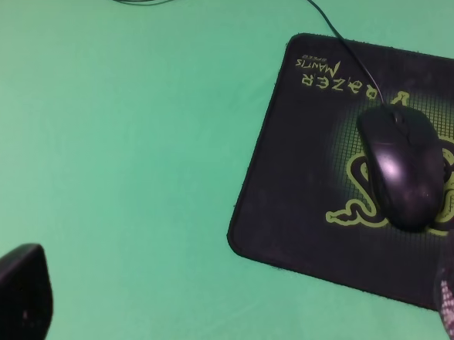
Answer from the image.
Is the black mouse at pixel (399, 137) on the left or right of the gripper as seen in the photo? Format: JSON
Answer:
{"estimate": "right"}
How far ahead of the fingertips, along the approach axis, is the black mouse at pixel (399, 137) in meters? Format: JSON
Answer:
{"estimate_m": 0.247}
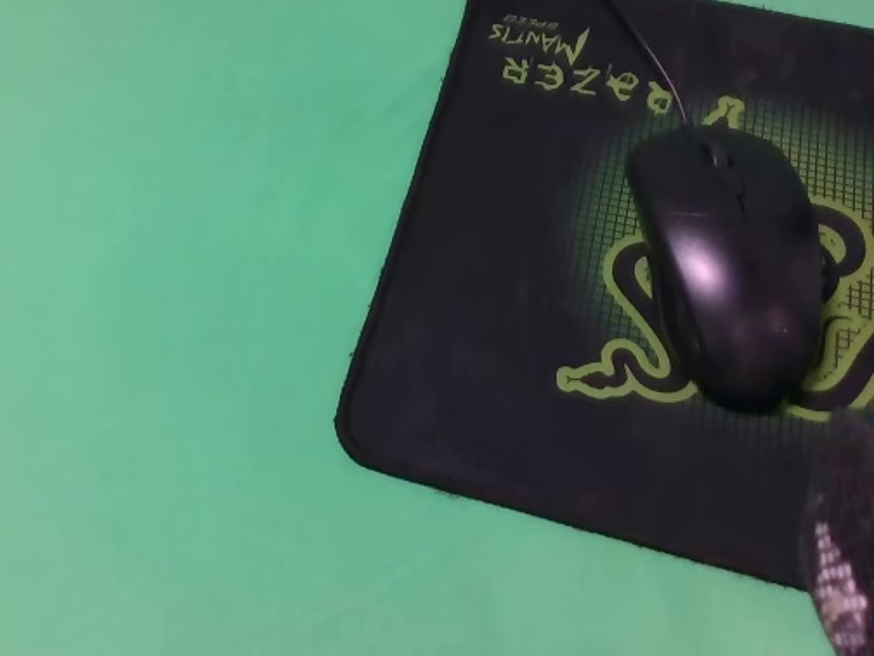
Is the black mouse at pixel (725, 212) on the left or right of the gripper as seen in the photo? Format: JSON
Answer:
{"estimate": "right"}
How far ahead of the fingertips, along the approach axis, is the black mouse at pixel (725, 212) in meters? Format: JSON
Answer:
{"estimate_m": 0.242}
